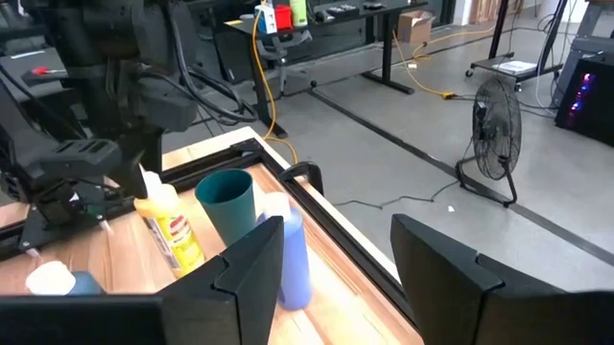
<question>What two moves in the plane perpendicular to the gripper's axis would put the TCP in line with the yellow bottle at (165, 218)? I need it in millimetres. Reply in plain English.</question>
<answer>To line the gripper up with the yellow bottle at (165, 218) in its own frame, it should move 194 millimeters left and 133 millimeters down.</answer>
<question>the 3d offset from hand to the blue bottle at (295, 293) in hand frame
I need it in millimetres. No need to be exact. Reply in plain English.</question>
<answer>Roughly 33 millimeters left, 211 millimeters down and 200 millimeters forward.</answer>
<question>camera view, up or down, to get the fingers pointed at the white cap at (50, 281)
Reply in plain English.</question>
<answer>Move down in the image.</answer>
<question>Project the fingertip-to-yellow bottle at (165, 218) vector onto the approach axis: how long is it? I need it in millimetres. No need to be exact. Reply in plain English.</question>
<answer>Estimated 242 millimeters.</answer>
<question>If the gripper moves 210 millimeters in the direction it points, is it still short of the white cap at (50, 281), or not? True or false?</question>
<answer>false</answer>
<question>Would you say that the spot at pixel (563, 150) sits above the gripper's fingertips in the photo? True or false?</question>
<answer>True.</answer>
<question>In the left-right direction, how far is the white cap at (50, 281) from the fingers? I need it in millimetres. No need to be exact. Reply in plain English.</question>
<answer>233 millimeters left.</answer>
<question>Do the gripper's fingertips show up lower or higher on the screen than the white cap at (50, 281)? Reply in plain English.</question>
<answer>The gripper's fingertips are higher in the image.</answer>
